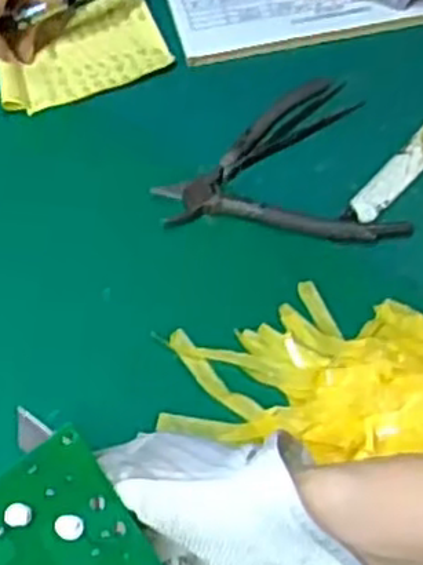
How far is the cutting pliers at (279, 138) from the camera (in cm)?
55.7
